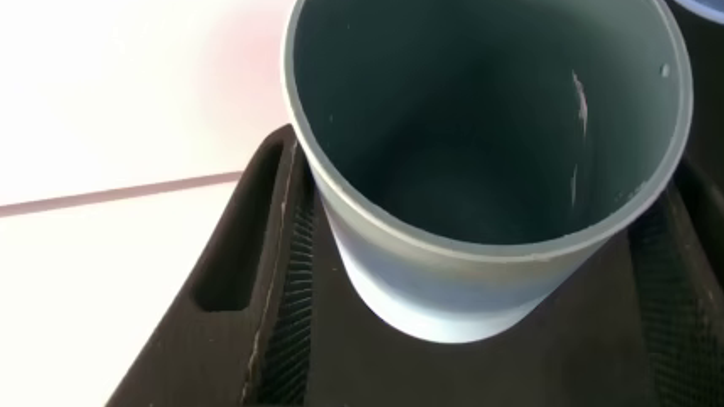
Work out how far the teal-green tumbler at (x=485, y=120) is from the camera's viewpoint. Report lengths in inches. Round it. 6 inches
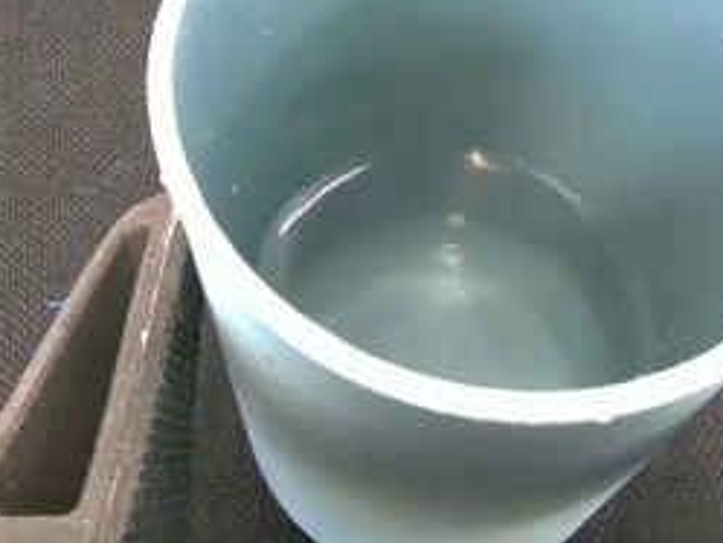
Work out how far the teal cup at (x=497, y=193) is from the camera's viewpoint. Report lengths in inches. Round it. 5 inches
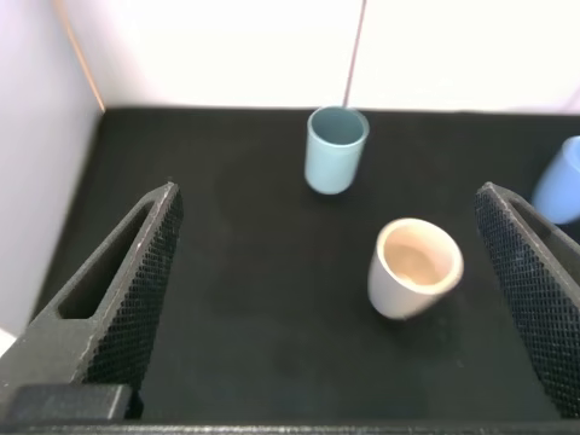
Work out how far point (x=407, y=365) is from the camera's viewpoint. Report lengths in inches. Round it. 16 inches
